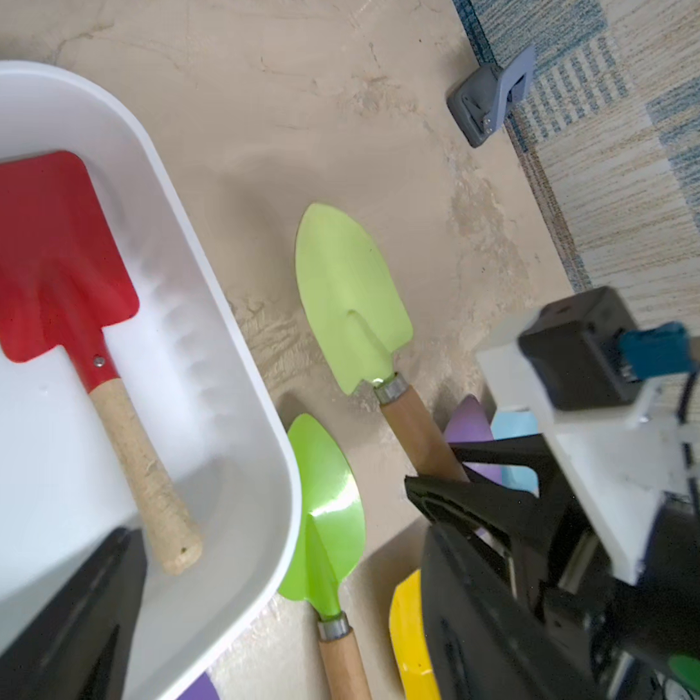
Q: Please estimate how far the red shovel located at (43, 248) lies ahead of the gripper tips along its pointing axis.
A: 14.4 centimeters
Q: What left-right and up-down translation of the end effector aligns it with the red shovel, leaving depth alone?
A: left: 12.2 centimeters, up: 1.2 centimeters
